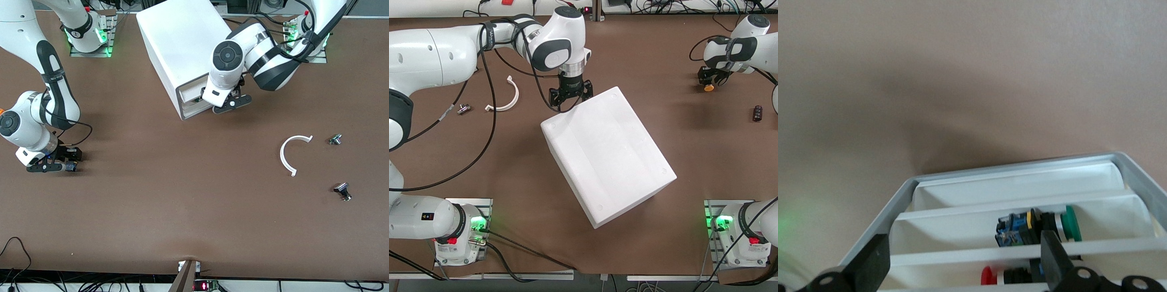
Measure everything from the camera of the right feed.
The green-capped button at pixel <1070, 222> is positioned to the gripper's right.
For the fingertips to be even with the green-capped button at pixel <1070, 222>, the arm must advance 65 mm.
